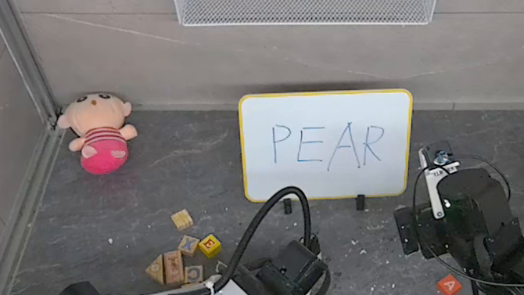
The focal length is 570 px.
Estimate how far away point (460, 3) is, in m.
1.066
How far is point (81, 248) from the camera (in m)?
1.018
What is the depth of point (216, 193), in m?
1.100
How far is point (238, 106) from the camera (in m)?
0.974
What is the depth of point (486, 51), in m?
1.156
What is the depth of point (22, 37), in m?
1.106
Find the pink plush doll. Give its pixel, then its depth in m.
(98, 122), 1.118 m
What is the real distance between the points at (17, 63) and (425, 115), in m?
0.848
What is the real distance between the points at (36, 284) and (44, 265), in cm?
3.5
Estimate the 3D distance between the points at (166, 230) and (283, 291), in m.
0.403
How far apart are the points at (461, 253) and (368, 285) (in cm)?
34.5
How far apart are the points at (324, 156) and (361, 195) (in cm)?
10.5
